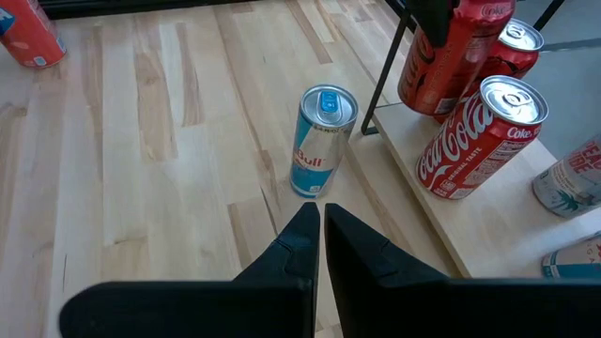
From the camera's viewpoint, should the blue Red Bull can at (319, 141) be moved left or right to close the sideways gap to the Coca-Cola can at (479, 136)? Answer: Right.
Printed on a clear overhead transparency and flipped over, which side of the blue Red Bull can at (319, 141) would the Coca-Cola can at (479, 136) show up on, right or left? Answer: Left.
